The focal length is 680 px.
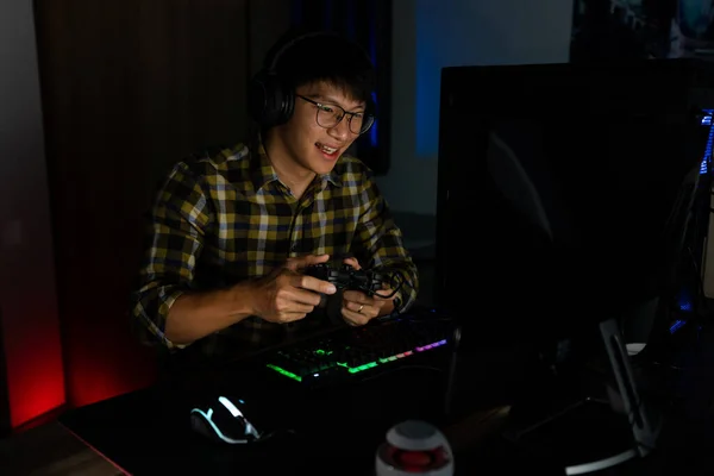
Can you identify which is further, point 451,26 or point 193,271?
point 451,26

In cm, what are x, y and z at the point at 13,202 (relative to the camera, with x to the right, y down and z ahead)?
(-98, -10, 195)

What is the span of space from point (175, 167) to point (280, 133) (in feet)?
0.71

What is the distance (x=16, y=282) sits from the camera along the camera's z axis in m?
1.99

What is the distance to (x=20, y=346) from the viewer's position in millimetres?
2039

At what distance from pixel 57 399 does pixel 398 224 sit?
4.13ft

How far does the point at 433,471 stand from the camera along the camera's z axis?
2.19 ft

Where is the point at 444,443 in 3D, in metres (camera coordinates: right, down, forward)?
(0.09, 0.21, 0.70)

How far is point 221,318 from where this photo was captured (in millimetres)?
1124

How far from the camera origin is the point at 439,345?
1.14 metres

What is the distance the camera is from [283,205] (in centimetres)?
141

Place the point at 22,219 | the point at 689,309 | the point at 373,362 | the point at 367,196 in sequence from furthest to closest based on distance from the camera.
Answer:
the point at 22,219 → the point at 367,196 → the point at 689,309 → the point at 373,362

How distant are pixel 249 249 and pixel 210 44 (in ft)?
3.01

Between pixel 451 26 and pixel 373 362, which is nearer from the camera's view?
pixel 373 362

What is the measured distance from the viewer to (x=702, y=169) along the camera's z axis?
111 centimetres

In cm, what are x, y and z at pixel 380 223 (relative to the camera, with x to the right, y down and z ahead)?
(5, -3, 156)

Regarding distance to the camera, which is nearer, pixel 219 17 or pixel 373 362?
pixel 373 362

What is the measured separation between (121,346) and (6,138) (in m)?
0.70

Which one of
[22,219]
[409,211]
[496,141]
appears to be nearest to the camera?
[496,141]

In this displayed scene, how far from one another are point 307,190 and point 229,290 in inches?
15.5

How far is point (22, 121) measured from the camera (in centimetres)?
193

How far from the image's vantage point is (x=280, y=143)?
139 centimetres

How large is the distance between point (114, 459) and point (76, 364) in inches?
60.1
